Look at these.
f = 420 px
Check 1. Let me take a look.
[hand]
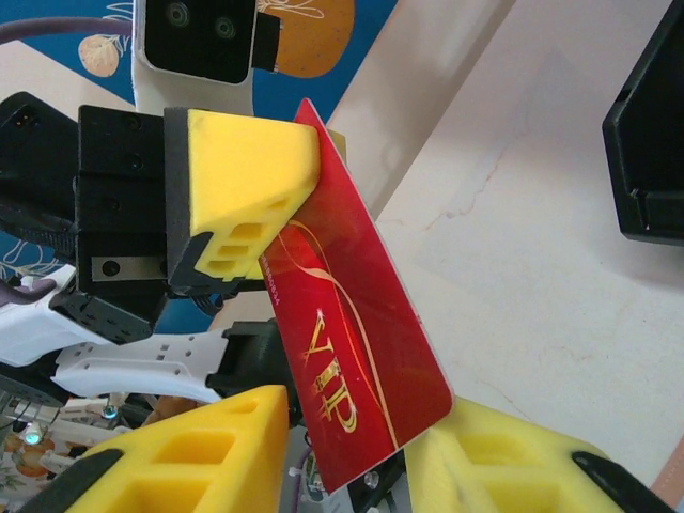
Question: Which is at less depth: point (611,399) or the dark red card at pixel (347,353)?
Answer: the dark red card at pixel (347,353)

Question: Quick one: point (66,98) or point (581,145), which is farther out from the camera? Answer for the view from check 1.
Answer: point (66,98)

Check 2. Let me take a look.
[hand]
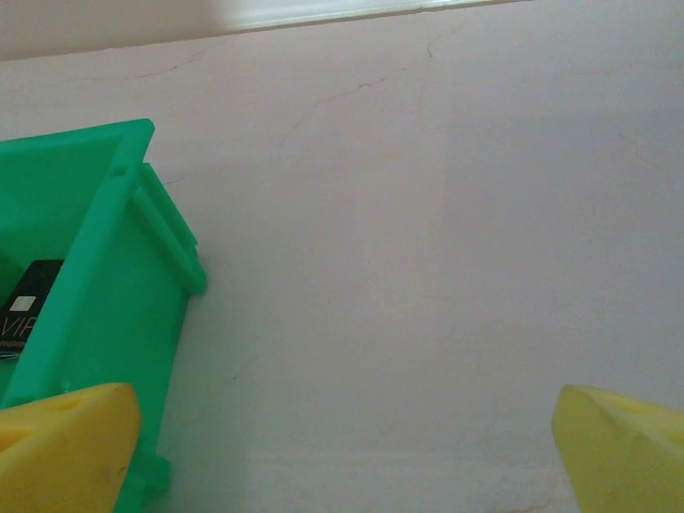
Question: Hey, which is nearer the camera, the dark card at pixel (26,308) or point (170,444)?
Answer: point (170,444)

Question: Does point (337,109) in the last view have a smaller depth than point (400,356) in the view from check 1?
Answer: no

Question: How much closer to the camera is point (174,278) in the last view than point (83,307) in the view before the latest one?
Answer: 2.6 inches

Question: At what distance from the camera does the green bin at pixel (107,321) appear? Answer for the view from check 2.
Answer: 5.5 inches

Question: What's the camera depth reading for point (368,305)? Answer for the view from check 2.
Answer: 7.7 inches

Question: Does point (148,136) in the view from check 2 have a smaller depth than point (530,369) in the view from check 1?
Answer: yes

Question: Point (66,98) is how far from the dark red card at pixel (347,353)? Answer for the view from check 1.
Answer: 24.3 inches

